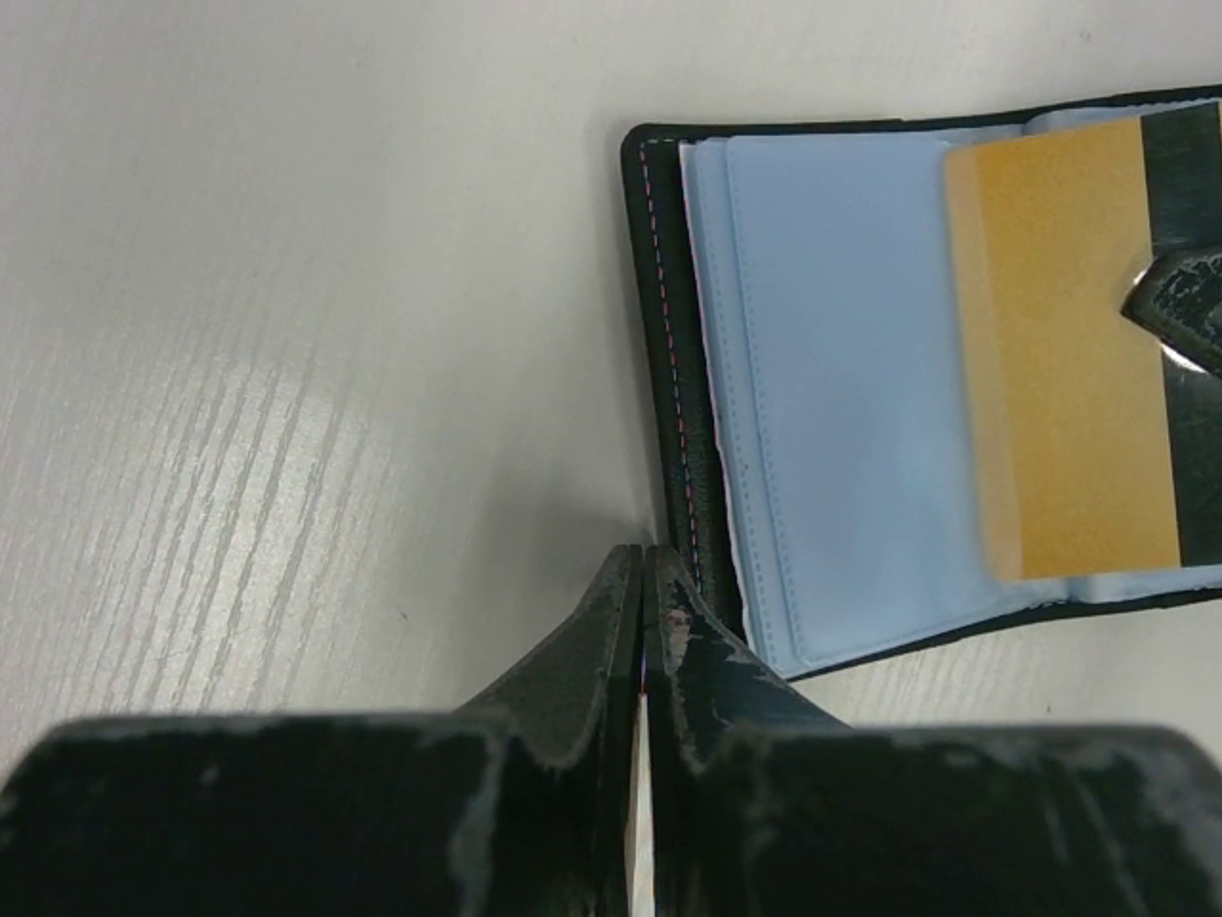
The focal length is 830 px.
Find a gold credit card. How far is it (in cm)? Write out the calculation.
Location: (1127, 457)
Opposite edges: (1099, 125), (1137, 568)
Size in pixels = sqrt((1137 - 1099)^2 + (568 - 125)^2) = 445 px
True size: about 8.3 cm
Distance from the camera = focal length * true size / size in pixels = 830 * 8.3 / 445 = 15.5 cm
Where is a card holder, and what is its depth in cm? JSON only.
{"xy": [650, 157], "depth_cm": 14.8}
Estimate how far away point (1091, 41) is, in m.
0.17
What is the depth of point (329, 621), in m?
0.14
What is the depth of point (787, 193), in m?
0.15
